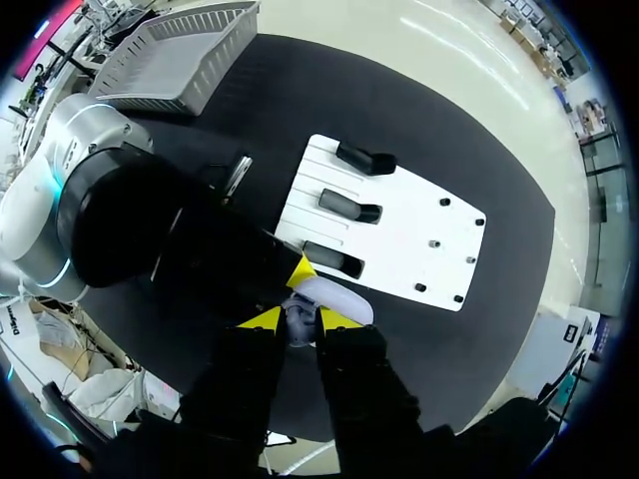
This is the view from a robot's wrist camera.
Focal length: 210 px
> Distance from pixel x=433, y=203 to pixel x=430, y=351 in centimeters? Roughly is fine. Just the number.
23
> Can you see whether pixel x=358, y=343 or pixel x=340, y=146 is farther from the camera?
pixel x=340, y=146
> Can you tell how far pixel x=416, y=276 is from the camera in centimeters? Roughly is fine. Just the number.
25
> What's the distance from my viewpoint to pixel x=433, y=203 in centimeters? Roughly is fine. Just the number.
25
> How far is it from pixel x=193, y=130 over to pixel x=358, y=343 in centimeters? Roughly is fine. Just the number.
32
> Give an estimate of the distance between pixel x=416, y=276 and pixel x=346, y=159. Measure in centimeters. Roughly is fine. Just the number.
17
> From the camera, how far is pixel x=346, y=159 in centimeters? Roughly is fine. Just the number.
22
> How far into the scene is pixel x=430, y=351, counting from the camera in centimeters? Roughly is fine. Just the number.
25
